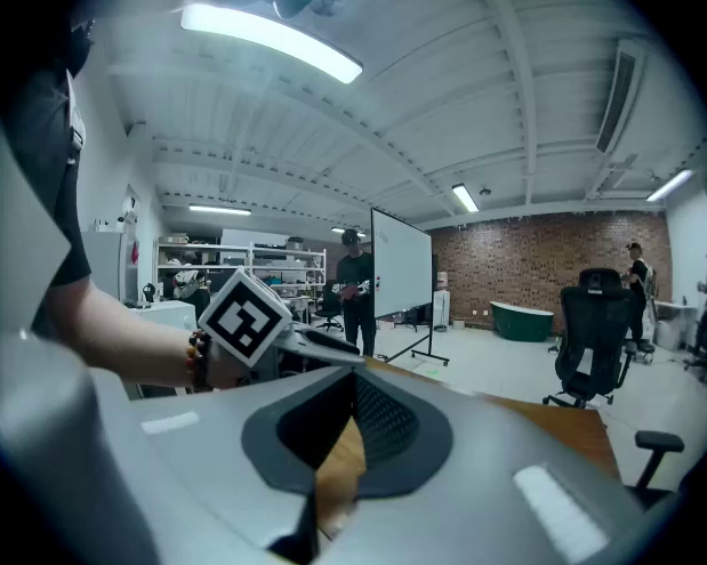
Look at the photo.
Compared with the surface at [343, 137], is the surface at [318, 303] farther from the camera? yes
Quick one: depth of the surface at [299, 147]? Close to 2.09m.
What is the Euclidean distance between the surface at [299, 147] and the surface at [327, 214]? Roughly 2.60m in a straight line.
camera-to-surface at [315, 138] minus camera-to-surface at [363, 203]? Roughly -2.06m.
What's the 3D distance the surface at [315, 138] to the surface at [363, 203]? That's roughly 2.20m.
